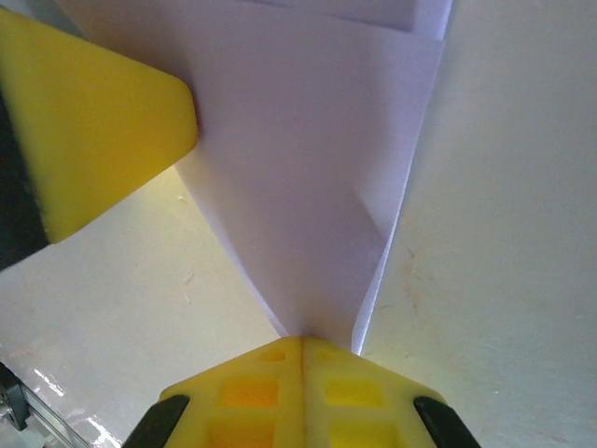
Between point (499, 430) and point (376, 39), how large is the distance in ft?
0.270

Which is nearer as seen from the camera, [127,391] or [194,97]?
[194,97]

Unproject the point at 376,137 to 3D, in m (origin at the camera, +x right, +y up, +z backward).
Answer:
(0.014, 0.016, -0.066)

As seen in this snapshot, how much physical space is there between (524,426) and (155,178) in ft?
0.348

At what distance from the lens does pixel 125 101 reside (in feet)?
0.219

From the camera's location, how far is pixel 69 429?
0.874 feet

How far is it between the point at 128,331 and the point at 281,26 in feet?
0.439

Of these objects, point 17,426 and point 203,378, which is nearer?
point 203,378

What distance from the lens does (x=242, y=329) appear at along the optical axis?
0.109m

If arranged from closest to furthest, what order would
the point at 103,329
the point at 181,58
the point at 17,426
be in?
the point at 181,58
the point at 103,329
the point at 17,426

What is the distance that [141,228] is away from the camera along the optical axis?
116 millimetres

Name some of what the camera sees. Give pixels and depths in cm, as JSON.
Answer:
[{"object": "paper", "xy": [308, 187], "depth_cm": 7.8}]

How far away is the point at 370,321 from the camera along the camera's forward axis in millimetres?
84

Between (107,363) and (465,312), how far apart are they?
171mm

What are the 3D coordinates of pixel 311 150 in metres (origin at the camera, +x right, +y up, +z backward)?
(0.003, 0.015, -0.074)

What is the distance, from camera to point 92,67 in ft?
0.199

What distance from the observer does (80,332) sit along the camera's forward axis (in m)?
0.179

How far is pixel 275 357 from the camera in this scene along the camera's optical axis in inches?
3.18
